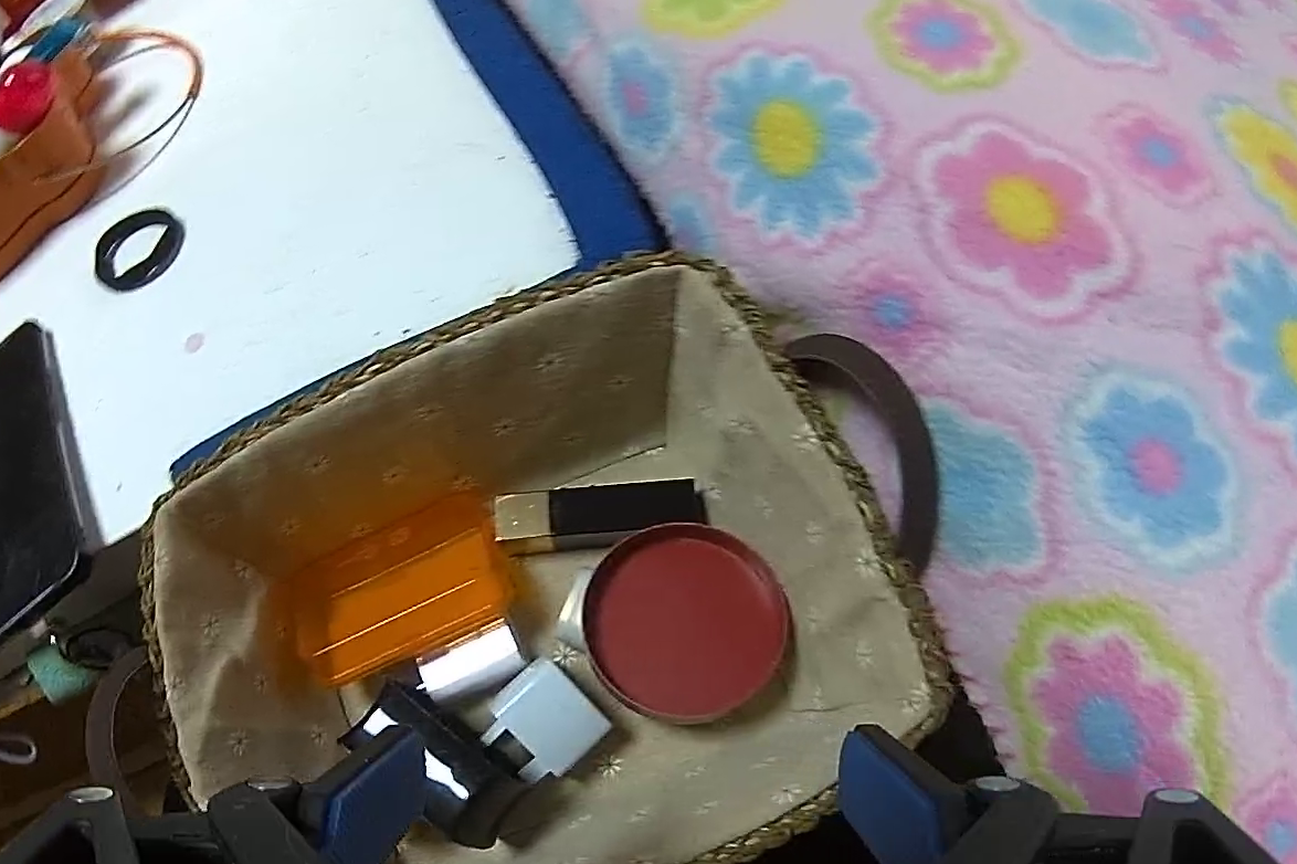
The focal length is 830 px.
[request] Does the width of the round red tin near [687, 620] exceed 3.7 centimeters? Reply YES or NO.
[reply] YES.
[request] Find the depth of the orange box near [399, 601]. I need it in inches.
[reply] It's 12.5 inches away.
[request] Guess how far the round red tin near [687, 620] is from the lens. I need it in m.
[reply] The round red tin near [687, 620] sits about 0.307 meters away.
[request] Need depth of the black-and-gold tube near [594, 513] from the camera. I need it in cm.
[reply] Around 32.1 centimeters.
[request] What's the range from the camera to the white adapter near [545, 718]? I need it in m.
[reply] Roughly 0.284 meters from the viewpoint.
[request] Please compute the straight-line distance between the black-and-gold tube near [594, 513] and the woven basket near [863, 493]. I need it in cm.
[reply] The distance is about 11.4 centimeters.
